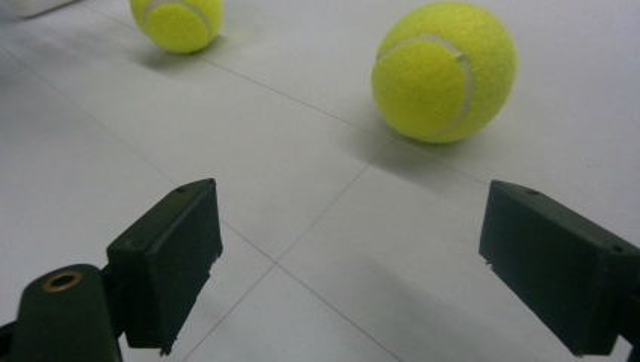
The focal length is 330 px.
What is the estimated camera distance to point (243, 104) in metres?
0.222

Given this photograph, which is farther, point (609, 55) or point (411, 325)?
point (609, 55)

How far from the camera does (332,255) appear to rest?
0.472 ft

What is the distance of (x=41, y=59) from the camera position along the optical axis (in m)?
0.291

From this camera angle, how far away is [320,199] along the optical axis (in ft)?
0.539

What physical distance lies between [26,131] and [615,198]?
347 mm

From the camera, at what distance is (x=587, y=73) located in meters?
0.213

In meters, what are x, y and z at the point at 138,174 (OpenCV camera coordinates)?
(-0.104, -0.004, 0.187)

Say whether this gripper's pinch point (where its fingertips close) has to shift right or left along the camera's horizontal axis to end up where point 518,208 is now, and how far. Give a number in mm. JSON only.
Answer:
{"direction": "right", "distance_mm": 39}

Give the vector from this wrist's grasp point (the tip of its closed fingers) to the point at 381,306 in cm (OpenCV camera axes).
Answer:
(1.5, 4.3, 1.5)

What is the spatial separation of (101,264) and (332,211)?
110 millimetres

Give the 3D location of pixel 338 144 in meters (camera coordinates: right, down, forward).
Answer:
(0.011, -0.021, 0.189)

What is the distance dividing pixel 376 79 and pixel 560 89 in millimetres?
131

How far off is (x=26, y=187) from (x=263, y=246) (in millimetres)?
151

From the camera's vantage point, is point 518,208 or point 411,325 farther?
point 411,325

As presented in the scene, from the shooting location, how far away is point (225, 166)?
0.185 meters

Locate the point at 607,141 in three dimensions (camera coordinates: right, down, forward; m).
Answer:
(0.153, -0.021, 0.173)

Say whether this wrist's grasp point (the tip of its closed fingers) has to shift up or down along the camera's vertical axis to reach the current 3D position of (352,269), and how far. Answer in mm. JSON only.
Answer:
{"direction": "down", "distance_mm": 31}

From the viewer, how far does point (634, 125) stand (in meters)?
0.179

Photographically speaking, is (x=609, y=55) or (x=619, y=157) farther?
(x=609, y=55)

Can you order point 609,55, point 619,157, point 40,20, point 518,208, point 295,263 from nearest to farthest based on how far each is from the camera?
point 518,208, point 295,263, point 619,157, point 609,55, point 40,20

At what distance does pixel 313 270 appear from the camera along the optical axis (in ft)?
0.459

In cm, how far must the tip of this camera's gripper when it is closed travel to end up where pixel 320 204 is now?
5.1

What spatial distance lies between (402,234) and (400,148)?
5.5 centimetres

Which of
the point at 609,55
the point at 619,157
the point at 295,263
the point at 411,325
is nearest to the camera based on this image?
the point at 411,325

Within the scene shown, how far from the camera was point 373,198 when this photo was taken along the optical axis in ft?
0.531
